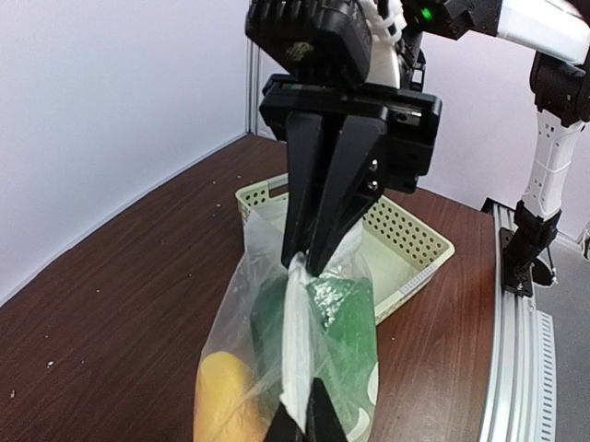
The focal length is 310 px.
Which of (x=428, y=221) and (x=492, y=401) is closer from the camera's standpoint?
(x=492, y=401)

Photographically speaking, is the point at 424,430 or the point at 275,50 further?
the point at 424,430

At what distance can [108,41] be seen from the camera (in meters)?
0.402

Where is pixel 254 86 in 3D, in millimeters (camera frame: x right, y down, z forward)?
(-138, -416, 820)

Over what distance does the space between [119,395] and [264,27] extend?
39.4 centimetres

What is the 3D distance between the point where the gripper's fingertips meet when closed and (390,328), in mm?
349

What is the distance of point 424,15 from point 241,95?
0.730 meters

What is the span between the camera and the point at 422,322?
419mm

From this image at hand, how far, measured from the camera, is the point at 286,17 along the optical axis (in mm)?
79

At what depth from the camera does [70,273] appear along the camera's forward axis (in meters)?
0.418

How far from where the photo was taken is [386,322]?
0.416 meters

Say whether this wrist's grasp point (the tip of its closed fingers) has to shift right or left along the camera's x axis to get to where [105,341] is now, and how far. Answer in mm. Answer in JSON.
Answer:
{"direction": "left", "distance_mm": 267}

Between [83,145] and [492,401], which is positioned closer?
[492,401]

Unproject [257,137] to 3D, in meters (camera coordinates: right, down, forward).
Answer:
(-0.129, -0.265, 0.850)

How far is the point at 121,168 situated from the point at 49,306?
0.305 m

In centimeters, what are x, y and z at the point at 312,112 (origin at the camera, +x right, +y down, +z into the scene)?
(0.5, -6.0, 15.1)

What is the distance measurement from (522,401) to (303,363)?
0.427m

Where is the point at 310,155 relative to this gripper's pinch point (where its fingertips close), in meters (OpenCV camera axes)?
(0.002, -0.090, 0.056)

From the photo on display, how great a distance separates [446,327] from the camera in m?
0.413

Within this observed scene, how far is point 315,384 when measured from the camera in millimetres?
84

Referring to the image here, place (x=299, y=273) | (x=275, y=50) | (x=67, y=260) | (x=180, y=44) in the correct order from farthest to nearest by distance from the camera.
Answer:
(x=180, y=44), (x=67, y=260), (x=299, y=273), (x=275, y=50)

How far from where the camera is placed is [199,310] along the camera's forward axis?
0.404 metres

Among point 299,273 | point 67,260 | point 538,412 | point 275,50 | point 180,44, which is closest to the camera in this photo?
point 275,50

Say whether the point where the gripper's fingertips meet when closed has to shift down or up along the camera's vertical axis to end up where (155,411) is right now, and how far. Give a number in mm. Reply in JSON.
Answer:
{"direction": "down", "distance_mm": 154}

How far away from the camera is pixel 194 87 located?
2.113 ft

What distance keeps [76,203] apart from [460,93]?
0.840 metres

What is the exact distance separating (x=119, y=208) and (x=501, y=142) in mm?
869
